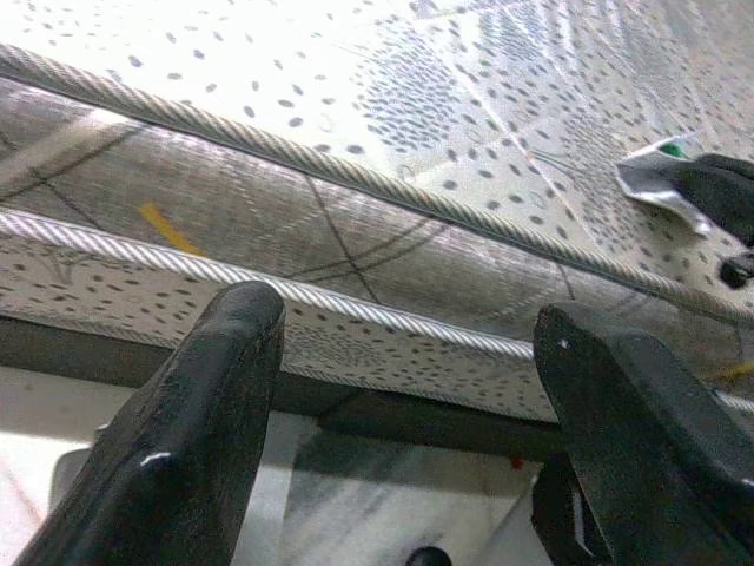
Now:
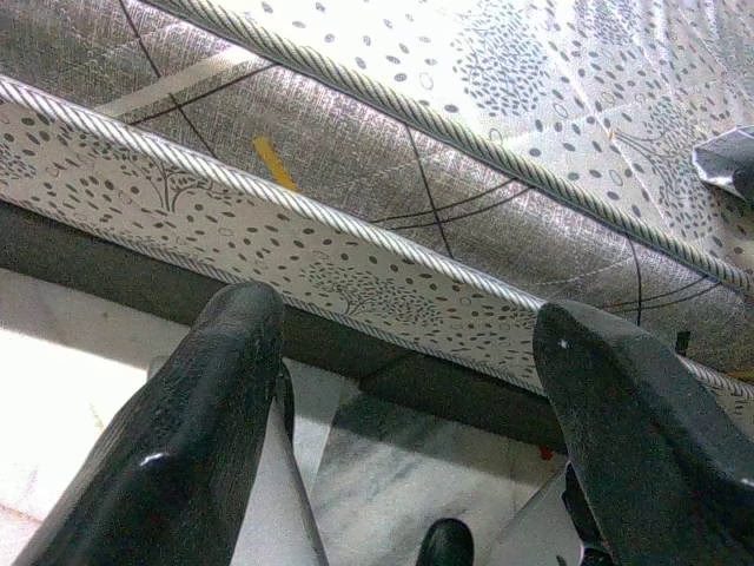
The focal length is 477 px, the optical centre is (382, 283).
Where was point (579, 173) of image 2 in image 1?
[498, 201]
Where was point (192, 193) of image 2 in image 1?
[86, 266]
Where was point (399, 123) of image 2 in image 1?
[298, 173]
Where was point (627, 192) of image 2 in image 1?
[550, 214]
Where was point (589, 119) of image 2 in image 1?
[505, 142]
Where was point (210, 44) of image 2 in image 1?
[68, 110]
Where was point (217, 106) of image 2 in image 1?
[89, 176]
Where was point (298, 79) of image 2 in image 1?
[177, 138]
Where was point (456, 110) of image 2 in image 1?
[360, 150]
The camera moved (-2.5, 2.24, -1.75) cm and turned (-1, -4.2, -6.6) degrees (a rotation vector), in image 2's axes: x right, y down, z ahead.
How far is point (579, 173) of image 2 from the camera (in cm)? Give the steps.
Match in image 1: (498, 201)
Lens distortion: small
Without the rotation = (498, 201) rotated by (1, 4.2, 6.6) degrees = (546, 207)
Disparity in y = 207 - 173 = 34 px
Pixels from centre = 207 - 283 = -76 px
Depth = (focal length * move down - pixels from centre * move ahead) / disparity = (477 * 2.24 - (-76) * (-1.75)) / 34 = (1068.48 - 133) / 34 = 935.48 / 34 = 27.5 cm
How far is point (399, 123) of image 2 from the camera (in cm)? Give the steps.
Match in image 1: (298, 173)
Lens distortion: small
Without the rotation = (298, 173) rotated by (1, 4.2, 6.6) degrees = (347, 158)
Disparity in x = 347 - 399 = -52 px
Pixels from centre = 347 - 382 = -35 px
Depth = (focal length * move right - pixels from centre * move ahead) / disparity = (477 * (-2.5) - (-35) * (-1.75)) / (-52) = (-1192.5 - 61.25) / (-52) = -1253.75 / (-52) = 24.1 cm
